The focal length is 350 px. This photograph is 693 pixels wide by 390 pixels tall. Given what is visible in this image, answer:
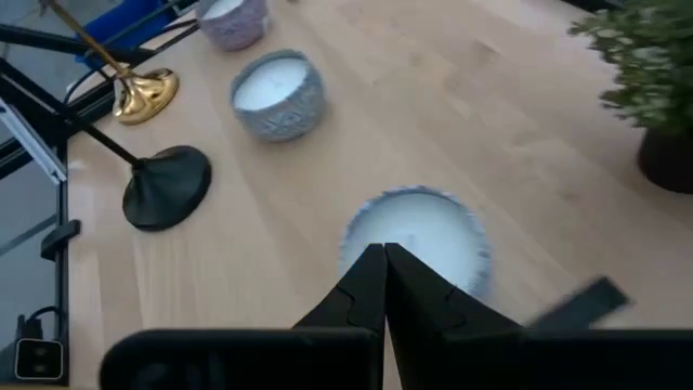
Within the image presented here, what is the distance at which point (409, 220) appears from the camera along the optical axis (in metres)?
0.150

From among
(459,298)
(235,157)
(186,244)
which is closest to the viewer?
(459,298)

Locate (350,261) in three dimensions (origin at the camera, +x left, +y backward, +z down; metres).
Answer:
(-0.001, -0.146, 0.027)

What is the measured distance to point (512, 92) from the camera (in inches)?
15.38

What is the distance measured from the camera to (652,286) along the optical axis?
0.859 ft

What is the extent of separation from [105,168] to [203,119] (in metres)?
0.372

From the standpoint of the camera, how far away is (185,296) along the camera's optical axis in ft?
0.656

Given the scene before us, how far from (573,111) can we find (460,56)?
0.153 metres

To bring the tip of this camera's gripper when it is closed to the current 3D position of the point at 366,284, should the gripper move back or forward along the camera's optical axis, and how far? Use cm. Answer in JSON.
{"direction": "back", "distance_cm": 3.4}

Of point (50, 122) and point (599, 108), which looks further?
point (50, 122)

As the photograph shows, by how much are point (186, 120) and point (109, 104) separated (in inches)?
17.76

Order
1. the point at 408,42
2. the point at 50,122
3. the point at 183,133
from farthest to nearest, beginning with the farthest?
the point at 50,122 → the point at 408,42 → the point at 183,133

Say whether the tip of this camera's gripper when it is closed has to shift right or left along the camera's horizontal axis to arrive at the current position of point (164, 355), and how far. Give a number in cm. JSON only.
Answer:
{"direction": "left", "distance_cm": 2.9}

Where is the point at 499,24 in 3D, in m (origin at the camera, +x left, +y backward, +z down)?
(-0.197, -0.450, -0.224)

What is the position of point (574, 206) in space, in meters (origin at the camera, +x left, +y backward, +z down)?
(-0.201, -0.308, 0.008)

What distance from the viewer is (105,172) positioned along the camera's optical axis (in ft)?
1.767

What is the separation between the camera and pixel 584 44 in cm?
39.4

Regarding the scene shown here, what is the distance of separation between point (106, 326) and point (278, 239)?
12.68 inches

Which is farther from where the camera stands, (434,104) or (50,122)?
(50,122)

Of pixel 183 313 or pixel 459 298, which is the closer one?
pixel 459 298

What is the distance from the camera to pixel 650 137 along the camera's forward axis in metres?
0.293

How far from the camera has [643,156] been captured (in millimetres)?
304

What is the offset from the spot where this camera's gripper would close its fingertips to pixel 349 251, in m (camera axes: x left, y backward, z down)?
(0.010, -0.039, 0.005)

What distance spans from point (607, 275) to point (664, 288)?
0.035 meters

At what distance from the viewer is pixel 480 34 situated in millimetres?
452

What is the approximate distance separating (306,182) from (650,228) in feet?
0.924

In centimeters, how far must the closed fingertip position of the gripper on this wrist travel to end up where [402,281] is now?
3.1
